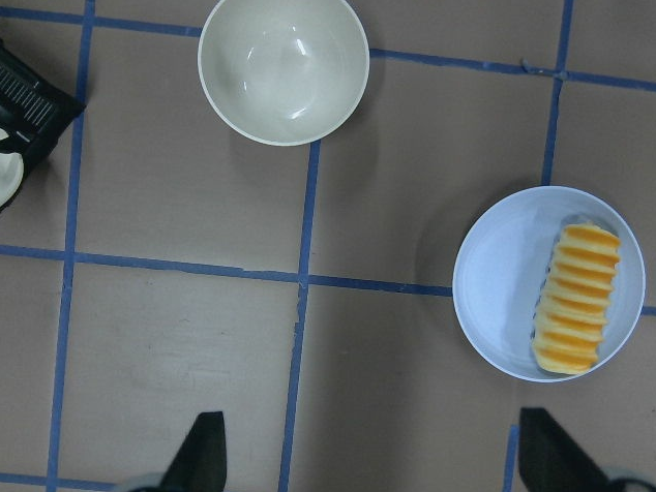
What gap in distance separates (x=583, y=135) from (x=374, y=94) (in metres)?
0.224

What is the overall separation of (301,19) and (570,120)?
0.965 ft

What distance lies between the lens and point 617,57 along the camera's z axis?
0.498 m

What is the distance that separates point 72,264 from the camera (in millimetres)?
491

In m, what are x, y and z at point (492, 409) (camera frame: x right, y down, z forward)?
(0.175, 0.176, 0.511)

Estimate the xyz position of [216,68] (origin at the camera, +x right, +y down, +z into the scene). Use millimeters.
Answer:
(-101, -162, 438)

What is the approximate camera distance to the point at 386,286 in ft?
1.645

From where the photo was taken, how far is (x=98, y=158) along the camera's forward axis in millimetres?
487

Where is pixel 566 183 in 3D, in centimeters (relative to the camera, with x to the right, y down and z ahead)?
(25.1, -6.6, 50.3)

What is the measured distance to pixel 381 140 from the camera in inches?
19.47

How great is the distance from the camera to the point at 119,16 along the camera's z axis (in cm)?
48.1

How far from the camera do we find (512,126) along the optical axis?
1.634 ft

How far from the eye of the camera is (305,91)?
18.93 inches

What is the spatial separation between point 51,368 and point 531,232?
517 mm

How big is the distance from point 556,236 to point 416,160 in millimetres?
167

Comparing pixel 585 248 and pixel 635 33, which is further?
pixel 635 33

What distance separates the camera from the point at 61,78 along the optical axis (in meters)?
0.482

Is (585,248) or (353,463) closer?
(585,248)

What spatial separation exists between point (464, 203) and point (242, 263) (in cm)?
23.9

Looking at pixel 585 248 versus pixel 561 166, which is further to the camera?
pixel 561 166

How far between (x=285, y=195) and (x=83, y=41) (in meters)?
0.252
